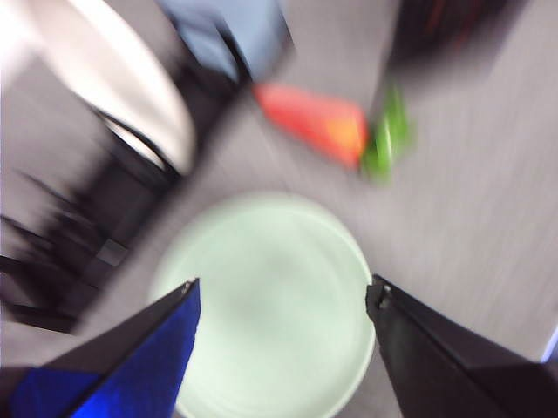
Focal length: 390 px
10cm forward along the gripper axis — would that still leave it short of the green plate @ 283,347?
Yes.
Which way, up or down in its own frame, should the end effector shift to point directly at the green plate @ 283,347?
Down.
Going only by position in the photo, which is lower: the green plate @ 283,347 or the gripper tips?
The green plate @ 283,347.
